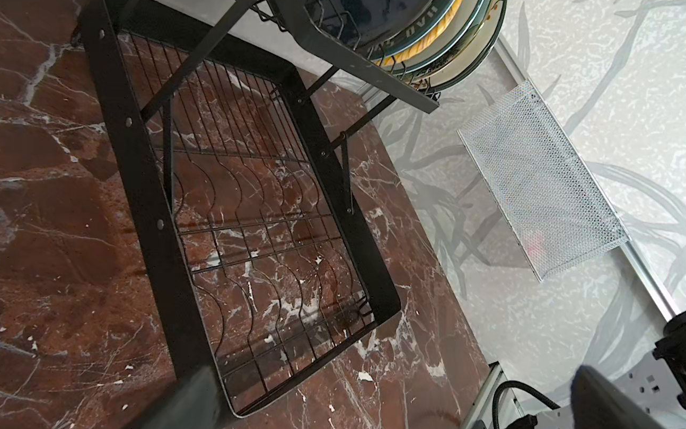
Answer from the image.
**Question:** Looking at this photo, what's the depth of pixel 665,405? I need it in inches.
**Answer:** 13.7 in.

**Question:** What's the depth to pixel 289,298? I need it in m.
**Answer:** 0.461 m.

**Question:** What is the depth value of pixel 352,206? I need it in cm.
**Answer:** 54.2 cm.

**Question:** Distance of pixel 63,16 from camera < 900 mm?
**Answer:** Yes.

